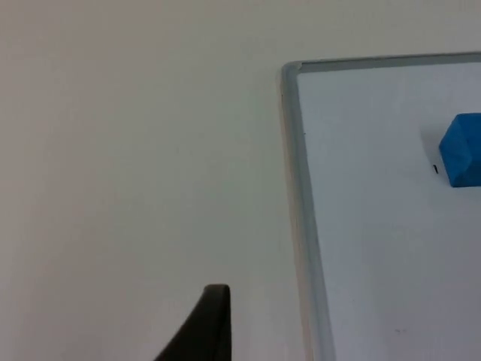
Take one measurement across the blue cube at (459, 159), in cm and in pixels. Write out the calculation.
Actual size ≈ 6.8 cm
Opposite edges: (459, 113), (459, 186)
Size in pixels = 186 − 113 = 73 px
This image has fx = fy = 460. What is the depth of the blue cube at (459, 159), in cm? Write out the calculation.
Depth = focal length × actual size ÷ size in pixels = 460 × 6.8 ÷ 73 = 42.8 cm
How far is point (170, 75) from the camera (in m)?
0.512
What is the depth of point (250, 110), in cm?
48.8
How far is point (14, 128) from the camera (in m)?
0.471
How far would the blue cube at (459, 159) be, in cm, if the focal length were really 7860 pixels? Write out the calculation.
Depth = focal length × actual size ÷ size in pixels = 7860 × 6.8 ÷ 73 = 732.2 cm
